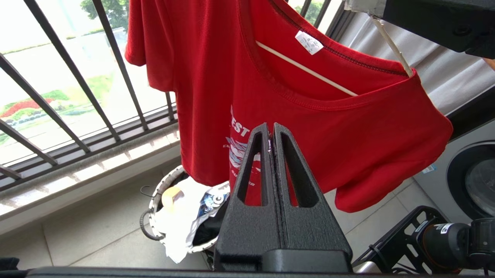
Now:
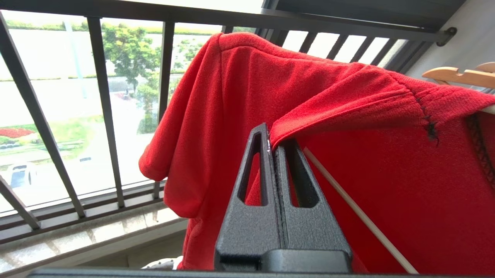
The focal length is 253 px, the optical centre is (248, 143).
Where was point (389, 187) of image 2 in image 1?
[271, 40]
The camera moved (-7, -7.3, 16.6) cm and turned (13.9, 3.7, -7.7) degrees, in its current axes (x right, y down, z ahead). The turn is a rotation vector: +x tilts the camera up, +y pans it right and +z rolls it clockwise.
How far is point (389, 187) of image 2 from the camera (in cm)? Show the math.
Match in image 1: (271, 40)
Lens distortion: small
Corrected for the turn = (271, 40) rotated by (-13.9, -3.7, 7.7) degrees = (262, 109)
Shift in x = 262 − 389 = -127 px
Pixels from centre = 262 − 248 = 14 px
Depth = (focal length × move right − pixels from centre × move ahead) ÷ shift = (253 × (-7) − 14 × 16.6) ÷ (-127) = (-1771 − 232.4) ÷ (-127) = -2003.4 ÷ (-127) = 15.8 cm
